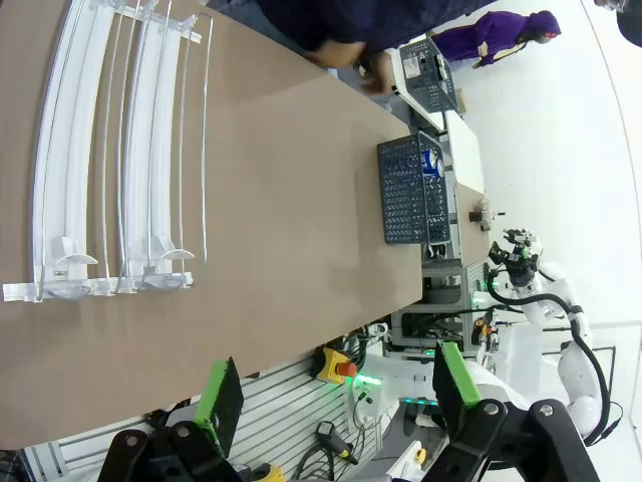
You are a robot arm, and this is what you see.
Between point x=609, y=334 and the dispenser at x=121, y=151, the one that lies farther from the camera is point x=609, y=334.
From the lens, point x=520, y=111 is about 370 cm away.
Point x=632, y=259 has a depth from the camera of 313 cm.
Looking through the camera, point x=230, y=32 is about 52 cm away.
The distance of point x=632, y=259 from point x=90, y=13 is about 474 cm.
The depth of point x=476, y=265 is 280 cm.
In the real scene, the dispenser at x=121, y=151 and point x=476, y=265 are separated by 283 cm, point to point.
